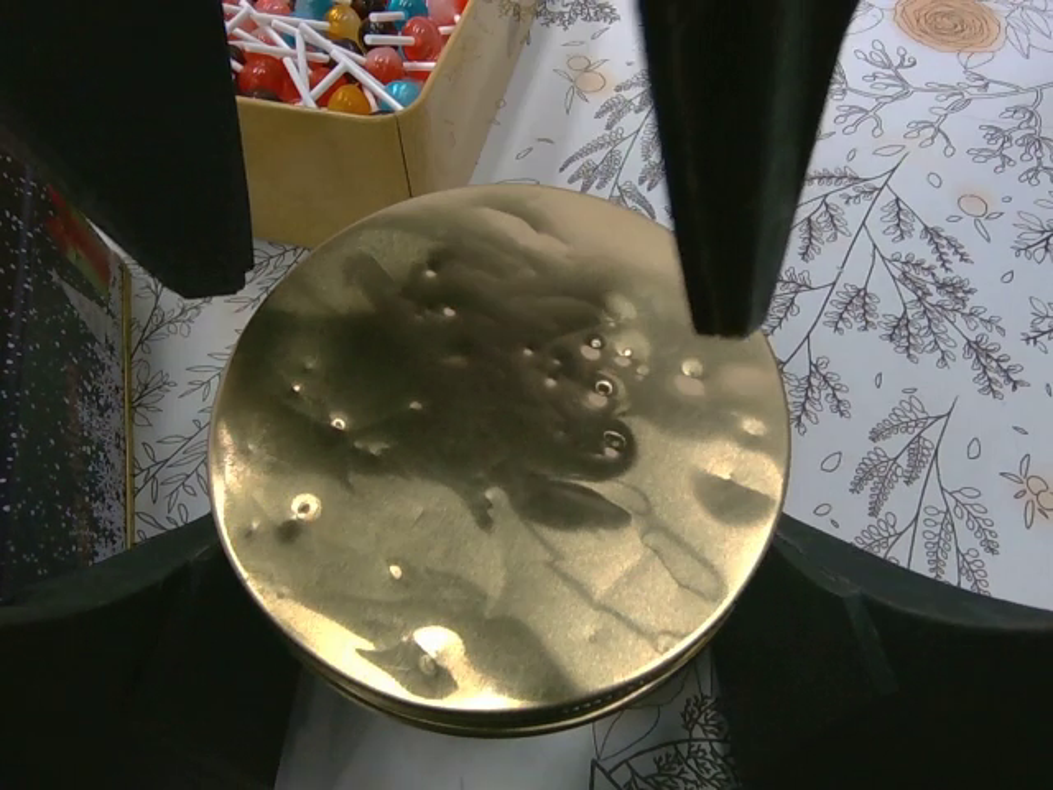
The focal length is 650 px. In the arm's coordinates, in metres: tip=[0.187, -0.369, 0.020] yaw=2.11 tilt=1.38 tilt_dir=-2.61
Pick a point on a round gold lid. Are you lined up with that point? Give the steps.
Round gold lid: pixel (499, 486)
Going straight down, the gripper lands at: (507, 479)
Error right in the picture ≈ -0.002 m
Error up in the picture ≈ -0.026 m
Picture right, in the arm's axes = (cos(yaw), sin(yaw)) = (cos(2.11), sin(2.11)) = (-0.513, 0.858)
Picture up, in the arm's axes = (-sin(yaw), cos(yaw)) = (-0.858, -0.513)
Move = error right × picture right + error up × picture up = -0.002 × (-0.513, 0.858) + (-0.026) × (-0.858, -0.513) = (0.023, 0.012) m
New position = tip + move = (0.187, -0.369) + (0.023, 0.012) = (0.210, -0.357) m
Length of the move = √(0.023² + 0.012²) = 0.026 m
Lined up (within 0.02 m)? 0.026 ≥ 0.02, so no
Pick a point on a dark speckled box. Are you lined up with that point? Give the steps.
Dark speckled box: pixel (63, 427)
Going straight down, the gripper lands at: (507, 479)
Error right in the picture ≈ -0.092 m
Error up in the picture ≈ 0.002 m
Picture right, in the arm's axes = (cos(yaw), sin(yaw)) = (cos(2.11), sin(2.11)) = (-0.513, 0.858)
Picture up, in the arm's axes = (-sin(yaw), cos(yaw)) = (-0.858, -0.513)
Move = error right × picture right + error up × picture up = -0.092 × (-0.513, 0.858) + 0.002 × (-0.858, -0.513) = (0.045, -0.080) m
New position = tip + move = (0.187, -0.369) + (0.045, -0.080) = (0.232, -0.449) m
Length of the move = √(0.045² + (-0.080)²) = 0.092 m
Lined up (within 0.02 m)? 0.092 ≥ 0.02, so no
